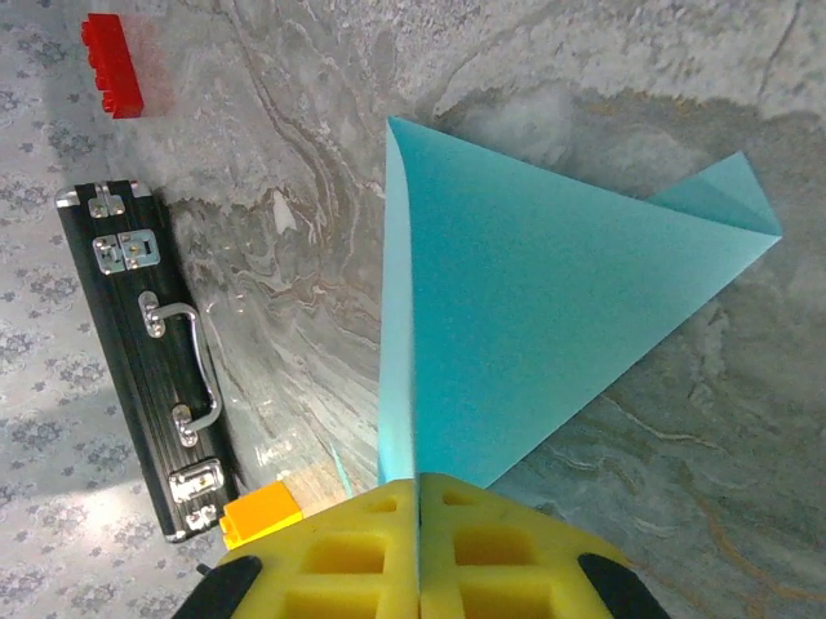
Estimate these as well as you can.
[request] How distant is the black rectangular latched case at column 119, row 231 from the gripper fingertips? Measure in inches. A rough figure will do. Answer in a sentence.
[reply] The black rectangular latched case at column 119, row 231 is located 14 inches from the end effector's fingertips.
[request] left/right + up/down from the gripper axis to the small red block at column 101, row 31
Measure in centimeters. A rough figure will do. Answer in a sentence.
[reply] The sideways and vertical offset from the gripper's axis to the small red block at column 101, row 31 is 22 centimeters left and 10 centimeters up.
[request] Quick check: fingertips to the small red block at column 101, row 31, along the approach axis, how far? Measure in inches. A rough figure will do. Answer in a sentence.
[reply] Ignoring sideways offset, the small red block at column 101, row 31 is ahead of the fingertips along the tool axis by 13 inches.
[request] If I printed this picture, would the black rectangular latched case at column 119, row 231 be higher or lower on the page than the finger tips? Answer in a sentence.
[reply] The black rectangular latched case at column 119, row 231 is higher in the picture.
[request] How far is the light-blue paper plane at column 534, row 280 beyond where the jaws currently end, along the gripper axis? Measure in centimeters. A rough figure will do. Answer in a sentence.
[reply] The remaining forward travel before the fingers are even with the light-blue paper plane at column 534, row 280 is 2 centimeters.
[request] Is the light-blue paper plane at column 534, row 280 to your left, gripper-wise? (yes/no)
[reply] no
